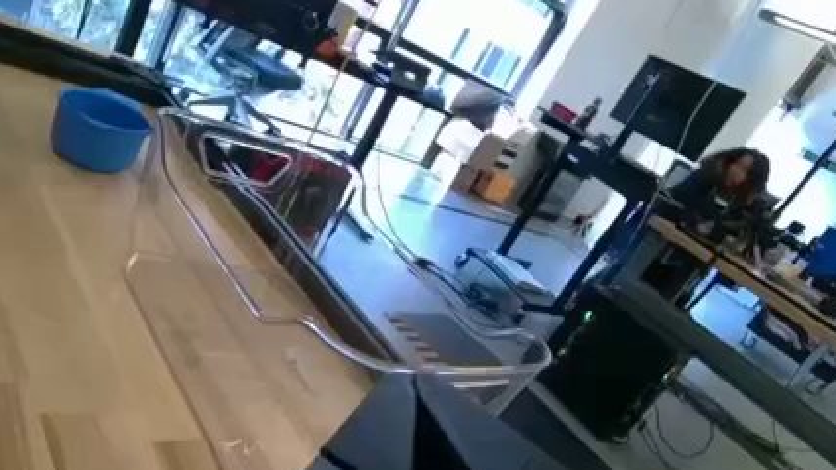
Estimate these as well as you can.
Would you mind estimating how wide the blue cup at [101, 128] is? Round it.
7 centimeters.

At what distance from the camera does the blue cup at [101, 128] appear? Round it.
51 centimeters.

